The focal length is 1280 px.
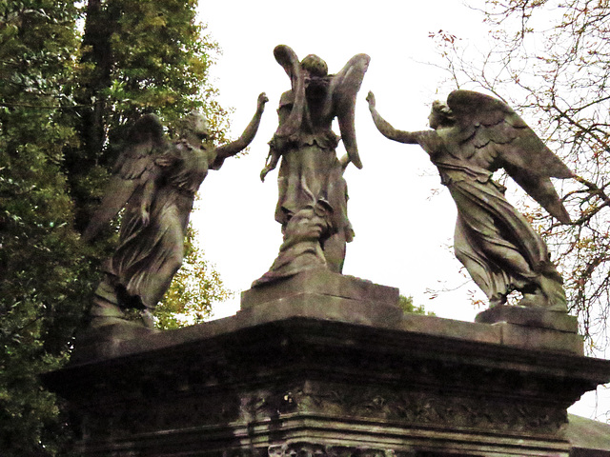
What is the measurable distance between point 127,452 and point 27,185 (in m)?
5.11

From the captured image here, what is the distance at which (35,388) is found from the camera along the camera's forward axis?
58.1ft

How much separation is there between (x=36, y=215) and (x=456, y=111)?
8140 millimetres

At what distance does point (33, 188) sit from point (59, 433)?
16.1ft

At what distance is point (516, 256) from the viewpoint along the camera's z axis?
1050cm

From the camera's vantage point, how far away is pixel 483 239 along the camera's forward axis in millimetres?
10570

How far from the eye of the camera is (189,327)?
10109mm

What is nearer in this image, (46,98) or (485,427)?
(485,427)

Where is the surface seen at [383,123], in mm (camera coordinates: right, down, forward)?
(658, -882, 10719)

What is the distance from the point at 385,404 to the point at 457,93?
2.85m

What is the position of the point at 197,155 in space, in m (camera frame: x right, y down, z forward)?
(-0.95, -0.65, 11.34)

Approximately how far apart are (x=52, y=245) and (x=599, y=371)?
9.56 meters

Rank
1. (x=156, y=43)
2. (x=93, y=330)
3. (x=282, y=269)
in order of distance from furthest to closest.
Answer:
(x=156, y=43) > (x=93, y=330) > (x=282, y=269)

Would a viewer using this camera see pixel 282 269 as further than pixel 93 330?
No

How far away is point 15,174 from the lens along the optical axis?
55.1ft

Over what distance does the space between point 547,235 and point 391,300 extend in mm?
5839

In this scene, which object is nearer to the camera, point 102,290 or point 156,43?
point 102,290

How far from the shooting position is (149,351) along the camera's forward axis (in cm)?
1018

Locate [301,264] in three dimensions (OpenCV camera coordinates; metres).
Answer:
(-0.02, 0.26, 9.41)

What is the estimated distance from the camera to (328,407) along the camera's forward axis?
904cm

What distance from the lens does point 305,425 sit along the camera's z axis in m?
8.87

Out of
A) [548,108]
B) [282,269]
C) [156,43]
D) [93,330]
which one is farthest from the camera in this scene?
[156,43]

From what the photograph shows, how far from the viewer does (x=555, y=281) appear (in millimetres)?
10594
